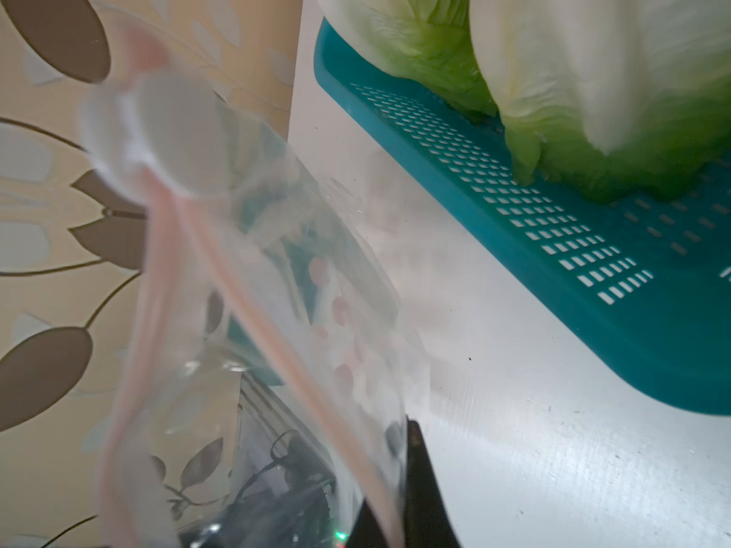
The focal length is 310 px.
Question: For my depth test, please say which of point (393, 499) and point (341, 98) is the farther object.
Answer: point (341, 98)

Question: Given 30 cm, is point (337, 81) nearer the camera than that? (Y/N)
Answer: Y

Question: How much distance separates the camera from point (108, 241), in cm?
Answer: 49.1

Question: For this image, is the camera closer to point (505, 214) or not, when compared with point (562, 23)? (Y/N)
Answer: N

